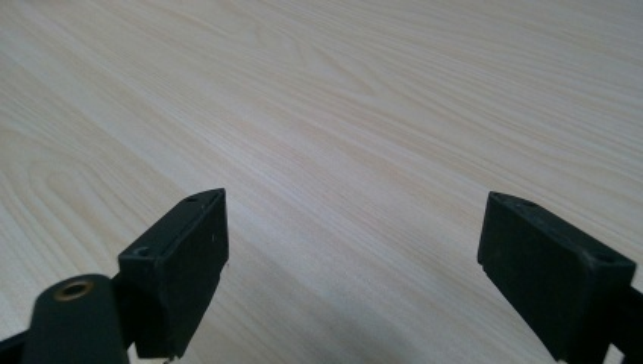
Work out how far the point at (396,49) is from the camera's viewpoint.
0.261 meters
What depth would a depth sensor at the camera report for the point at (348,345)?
0.127 meters
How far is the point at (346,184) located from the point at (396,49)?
0.144 meters
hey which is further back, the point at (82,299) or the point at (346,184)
The point at (346,184)
